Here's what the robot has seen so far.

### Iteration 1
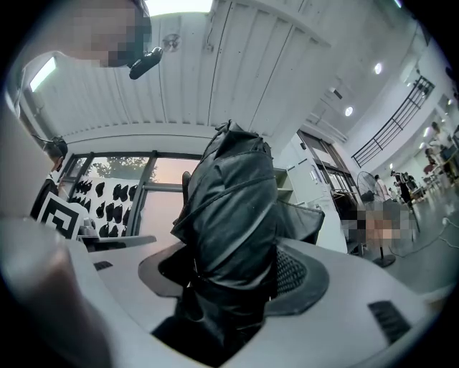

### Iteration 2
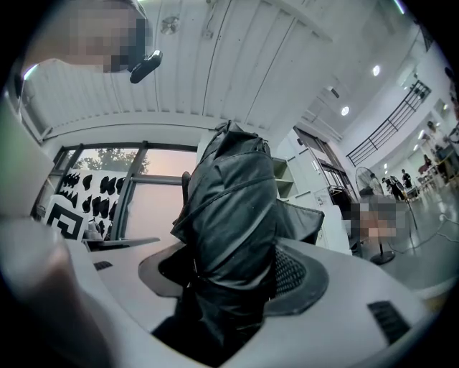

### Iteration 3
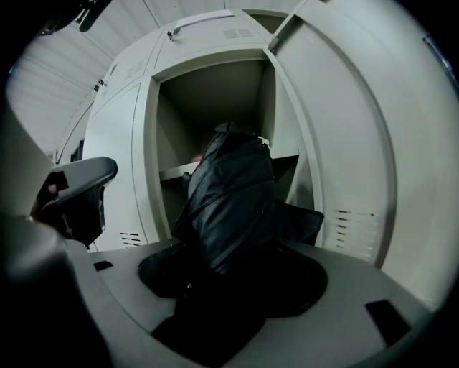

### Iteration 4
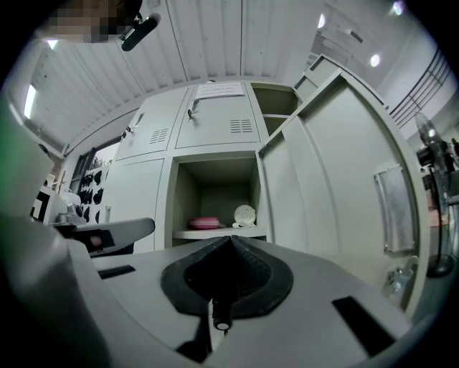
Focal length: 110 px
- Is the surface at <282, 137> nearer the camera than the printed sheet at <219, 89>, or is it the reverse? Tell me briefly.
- The surface at <282, 137> is in front.
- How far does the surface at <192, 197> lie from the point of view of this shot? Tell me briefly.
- Roughly 0.50 meters from the viewpoint.
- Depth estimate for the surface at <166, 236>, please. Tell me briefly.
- About 0.23 meters.
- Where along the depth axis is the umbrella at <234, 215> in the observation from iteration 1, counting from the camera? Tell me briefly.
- About 0.08 meters.
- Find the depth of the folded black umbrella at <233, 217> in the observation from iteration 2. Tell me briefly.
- Close to 0.08 meters.
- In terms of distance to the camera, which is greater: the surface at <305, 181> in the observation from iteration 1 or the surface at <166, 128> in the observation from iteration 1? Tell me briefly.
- I'd go with the surface at <166, 128> in the observation from iteration 1.
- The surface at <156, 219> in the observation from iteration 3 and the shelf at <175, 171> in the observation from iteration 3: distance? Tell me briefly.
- Best guess: 0.09 meters.
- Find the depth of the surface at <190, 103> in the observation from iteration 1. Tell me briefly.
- Somewhere near 1.36 meters.
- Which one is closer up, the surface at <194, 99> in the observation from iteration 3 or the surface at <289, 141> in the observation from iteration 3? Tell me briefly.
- Going with the surface at <289, 141> in the observation from iteration 3.
